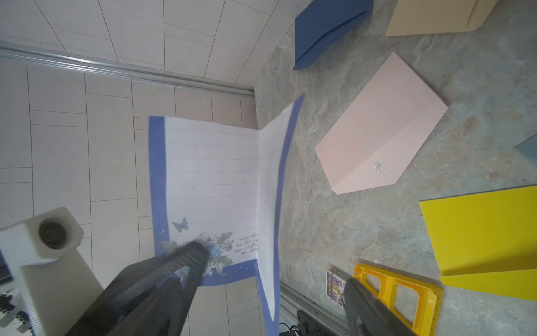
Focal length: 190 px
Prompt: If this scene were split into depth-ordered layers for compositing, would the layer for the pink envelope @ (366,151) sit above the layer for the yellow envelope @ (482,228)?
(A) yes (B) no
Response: B

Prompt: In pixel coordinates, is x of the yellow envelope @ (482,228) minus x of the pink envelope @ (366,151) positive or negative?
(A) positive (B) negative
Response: A

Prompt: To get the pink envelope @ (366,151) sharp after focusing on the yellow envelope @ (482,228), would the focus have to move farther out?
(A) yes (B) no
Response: A

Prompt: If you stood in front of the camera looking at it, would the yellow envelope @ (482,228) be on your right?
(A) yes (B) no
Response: B

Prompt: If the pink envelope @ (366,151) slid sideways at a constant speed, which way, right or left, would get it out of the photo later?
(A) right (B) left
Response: B

